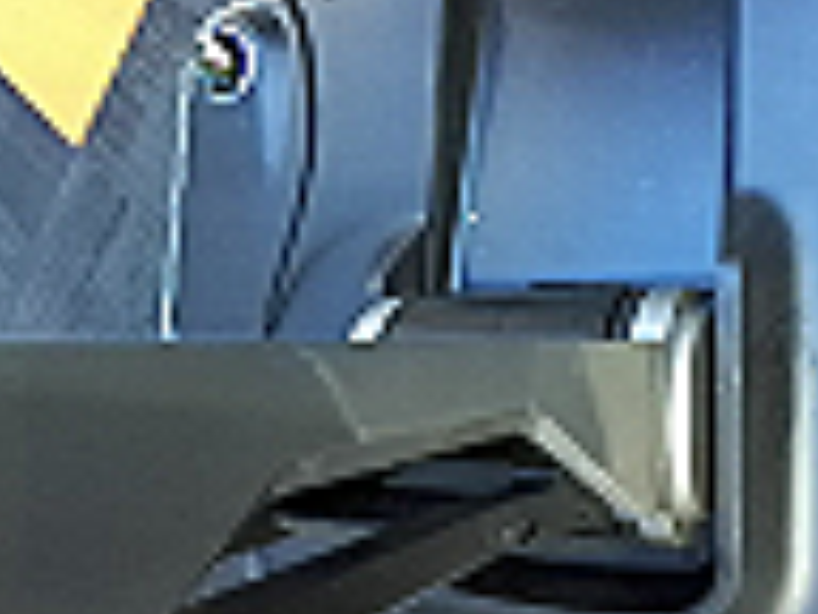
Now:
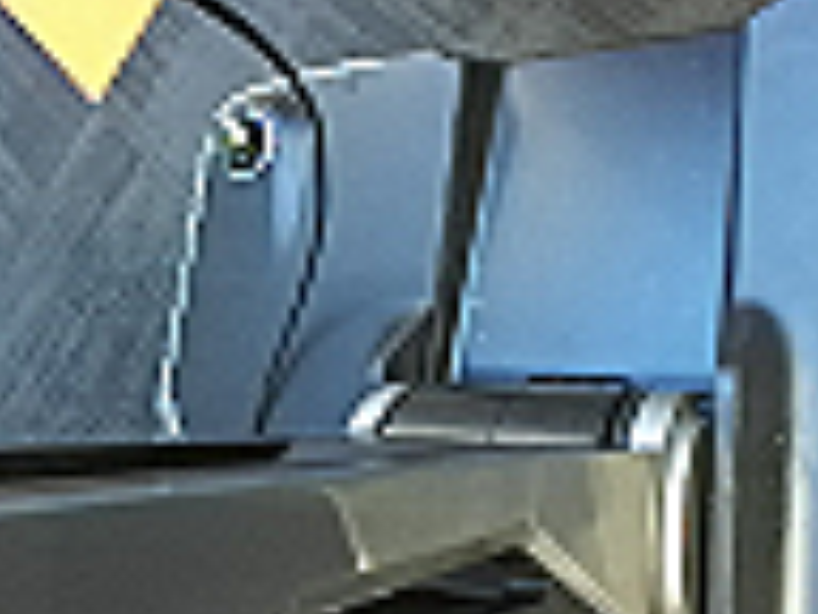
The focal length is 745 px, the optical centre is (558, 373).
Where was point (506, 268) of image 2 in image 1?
[501, 179]
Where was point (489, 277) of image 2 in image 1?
[484, 190]
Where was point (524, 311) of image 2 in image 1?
[521, 220]
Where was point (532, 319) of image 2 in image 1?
[530, 228]
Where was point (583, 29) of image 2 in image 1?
out of view
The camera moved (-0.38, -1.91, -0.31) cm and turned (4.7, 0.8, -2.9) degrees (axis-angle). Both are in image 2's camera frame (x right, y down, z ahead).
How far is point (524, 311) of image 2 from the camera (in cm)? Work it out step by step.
Same point in image 1: (521, 220)
Lens distortion: small
Without the rotation = (521, 220) rotated by (-4.7, -0.8, 2.9) degrees = (517, 281)
Disparity in y = 281 - 311 = -30 px
Pixels from centre = 281 - 373 = -92 px
Depth = (focal length × move down - pixels from centre × move ahead) / disparity = (745 × (-1.91) - (-92) × (-0.31)) / (-30) = (-1422.95 - 28.52) / (-30) = -1451.47 / (-30) = 48.4 cm
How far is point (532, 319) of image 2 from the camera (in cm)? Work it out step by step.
Same point in image 1: (530, 228)
Lens distortion: small
Without the rotation = (530, 228) rotated by (-4.7, -0.8, 2.9) degrees = (526, 289)
Disparity in y = 289 - 319 = -30 px
Pixels from centre = 289 - 373 = -84 px
Depth = (focal length × move down - pixels from centre × move ahead) / disparity = (745 × (-1.91) - (-84) × (-0.31)) / (-30) = (-1422.95 - 26.04) / (-30) = -1448.99 / (-30) = 48.3 cm
